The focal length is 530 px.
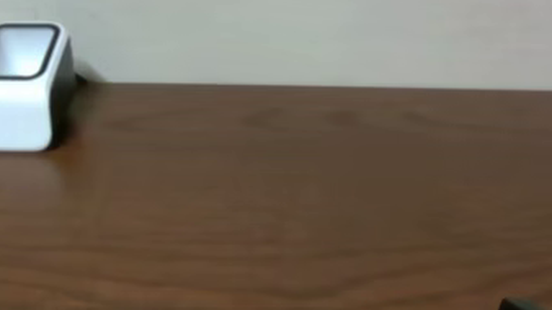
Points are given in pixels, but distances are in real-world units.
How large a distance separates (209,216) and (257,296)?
8.7 centimetres

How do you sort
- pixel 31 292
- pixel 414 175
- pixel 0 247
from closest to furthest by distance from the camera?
pixel 31 292, pixel 0 247, pixel 414 175

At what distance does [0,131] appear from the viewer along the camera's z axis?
0.438 metres

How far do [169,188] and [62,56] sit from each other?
169 mm

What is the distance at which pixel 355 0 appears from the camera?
1.845 feet

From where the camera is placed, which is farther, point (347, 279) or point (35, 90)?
point (35, 90)

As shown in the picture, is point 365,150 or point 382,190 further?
point 365,150

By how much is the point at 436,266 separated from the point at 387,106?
9.78 inches

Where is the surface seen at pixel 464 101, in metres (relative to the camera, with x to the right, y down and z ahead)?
(0.201, -0.057, 0.601)

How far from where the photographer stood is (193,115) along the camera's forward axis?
53.9cm

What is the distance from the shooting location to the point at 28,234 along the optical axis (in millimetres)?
365

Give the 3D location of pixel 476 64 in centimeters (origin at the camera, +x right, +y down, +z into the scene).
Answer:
(21.6, -9.9, 60.9)

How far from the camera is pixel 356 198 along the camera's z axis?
43.1 cm

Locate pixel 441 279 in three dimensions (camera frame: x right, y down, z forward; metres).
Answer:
(0.106, 0.081, 0.355)

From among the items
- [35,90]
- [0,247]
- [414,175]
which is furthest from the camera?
[414,175]

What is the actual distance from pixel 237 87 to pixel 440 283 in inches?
13.19

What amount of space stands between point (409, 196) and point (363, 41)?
217 mm

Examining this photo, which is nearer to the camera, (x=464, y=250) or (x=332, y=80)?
(x=464, y=250)

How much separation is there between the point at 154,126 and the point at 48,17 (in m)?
0.178

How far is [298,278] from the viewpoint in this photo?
34.6cm

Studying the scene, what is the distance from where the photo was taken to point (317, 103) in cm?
57.6

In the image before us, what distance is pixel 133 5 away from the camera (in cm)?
54.8

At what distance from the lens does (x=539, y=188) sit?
459 mm
